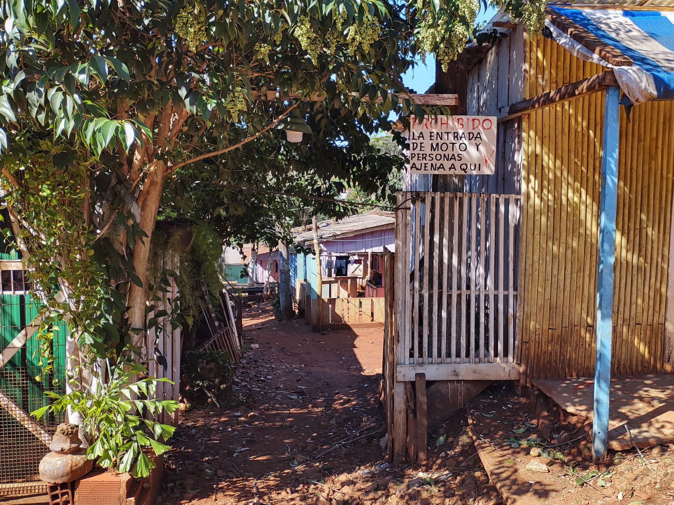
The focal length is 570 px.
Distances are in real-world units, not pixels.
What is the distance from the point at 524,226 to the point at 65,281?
392cm

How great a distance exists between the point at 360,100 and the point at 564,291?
8.94ft

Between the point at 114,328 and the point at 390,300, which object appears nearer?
the point at 114,328

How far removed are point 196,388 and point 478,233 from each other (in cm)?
413

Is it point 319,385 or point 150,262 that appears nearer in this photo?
point 150,262

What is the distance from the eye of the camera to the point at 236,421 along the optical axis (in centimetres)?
714

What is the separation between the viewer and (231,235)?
28.2ft

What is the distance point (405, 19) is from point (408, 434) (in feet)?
12.7

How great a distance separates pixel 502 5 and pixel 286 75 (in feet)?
6.71

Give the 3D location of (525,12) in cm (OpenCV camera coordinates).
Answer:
(157, -200, 462)

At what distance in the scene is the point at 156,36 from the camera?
13.4ft

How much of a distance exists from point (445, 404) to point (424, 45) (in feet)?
11.0

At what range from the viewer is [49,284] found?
13.6 ft

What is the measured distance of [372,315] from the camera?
608 inches

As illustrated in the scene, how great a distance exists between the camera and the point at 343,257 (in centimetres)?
2083

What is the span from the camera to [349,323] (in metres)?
15.4

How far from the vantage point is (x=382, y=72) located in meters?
4.55

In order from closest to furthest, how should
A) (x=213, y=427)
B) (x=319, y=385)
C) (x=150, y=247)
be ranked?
(x=150, y=247), (x=213, y=427), (x=319, y=385)

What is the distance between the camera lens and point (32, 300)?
4.41 meters

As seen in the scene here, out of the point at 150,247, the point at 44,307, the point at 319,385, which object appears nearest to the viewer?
the point at 44,307

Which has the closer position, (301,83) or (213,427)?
(301,83)

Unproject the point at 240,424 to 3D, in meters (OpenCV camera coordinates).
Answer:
(-1.16, 2.10, 7.03)

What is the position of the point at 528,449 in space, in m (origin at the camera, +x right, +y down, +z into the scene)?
(1.58, 1.62, 4.56)
